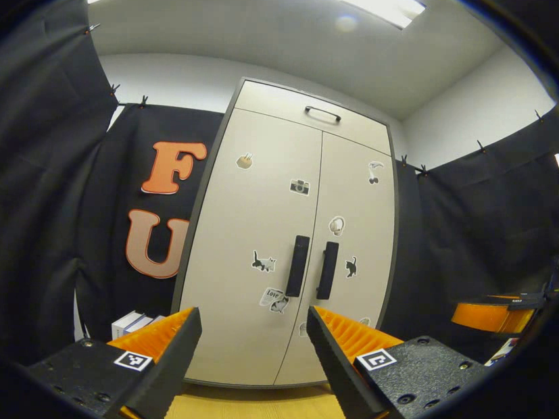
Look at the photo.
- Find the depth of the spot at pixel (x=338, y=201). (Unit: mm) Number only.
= 534
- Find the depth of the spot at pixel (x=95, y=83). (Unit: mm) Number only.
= 530
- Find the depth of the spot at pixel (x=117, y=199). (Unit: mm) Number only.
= 802
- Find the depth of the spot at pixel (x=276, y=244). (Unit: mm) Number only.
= 459
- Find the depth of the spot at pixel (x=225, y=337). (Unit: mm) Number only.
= 377
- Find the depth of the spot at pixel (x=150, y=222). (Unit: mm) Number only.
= 811
